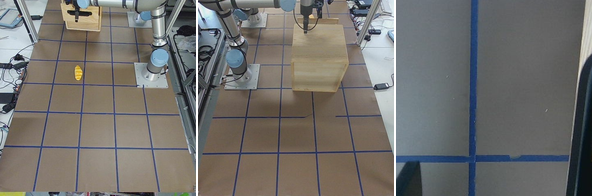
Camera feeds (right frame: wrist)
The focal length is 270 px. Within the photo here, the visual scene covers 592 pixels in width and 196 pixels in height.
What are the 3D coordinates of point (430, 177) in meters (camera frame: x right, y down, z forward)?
(-0.090, 0.114, 0.388)

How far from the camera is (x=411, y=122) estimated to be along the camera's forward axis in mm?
379

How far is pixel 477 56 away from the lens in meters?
0.381

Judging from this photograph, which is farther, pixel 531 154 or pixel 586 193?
pixel 531 154

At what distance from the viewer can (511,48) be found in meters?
0.385

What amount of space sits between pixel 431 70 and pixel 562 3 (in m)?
0.204

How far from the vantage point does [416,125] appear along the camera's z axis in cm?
38.0

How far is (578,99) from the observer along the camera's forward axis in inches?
5.57

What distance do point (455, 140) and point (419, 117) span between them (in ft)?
0.198

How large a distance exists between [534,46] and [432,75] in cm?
14.7

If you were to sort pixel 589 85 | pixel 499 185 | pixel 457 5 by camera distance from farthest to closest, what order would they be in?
1. pixel 499 185
2. pixel 457 5
3. pixel 589 85

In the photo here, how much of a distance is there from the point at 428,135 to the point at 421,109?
39mm

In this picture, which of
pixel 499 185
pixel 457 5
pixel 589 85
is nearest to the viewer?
pixel 589 85

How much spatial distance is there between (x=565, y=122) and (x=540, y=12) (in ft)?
0.522

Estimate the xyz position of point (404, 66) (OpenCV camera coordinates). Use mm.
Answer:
(-122, -43, 372)

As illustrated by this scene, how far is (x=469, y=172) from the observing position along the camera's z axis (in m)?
0.393

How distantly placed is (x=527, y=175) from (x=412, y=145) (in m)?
0.171

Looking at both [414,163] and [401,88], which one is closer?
[414,163]

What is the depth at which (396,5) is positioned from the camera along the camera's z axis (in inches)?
14.36

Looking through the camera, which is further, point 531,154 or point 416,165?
point 531,154

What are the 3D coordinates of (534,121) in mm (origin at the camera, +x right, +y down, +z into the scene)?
(57, 33, 396)

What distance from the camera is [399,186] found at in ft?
0.377

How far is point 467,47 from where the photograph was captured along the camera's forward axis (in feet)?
1.241
